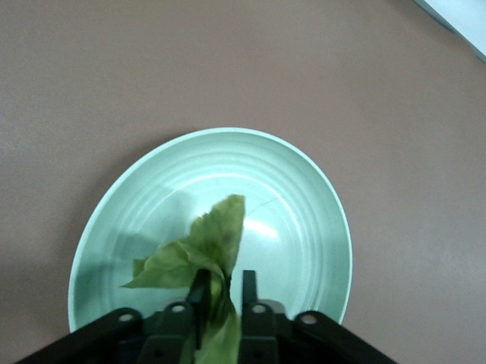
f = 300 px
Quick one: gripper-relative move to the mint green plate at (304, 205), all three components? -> Right 2.1in; up 1.7in; forward 2.5in.
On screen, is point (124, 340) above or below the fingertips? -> Below.
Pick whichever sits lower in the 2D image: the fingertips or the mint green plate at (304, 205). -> The fingertips.
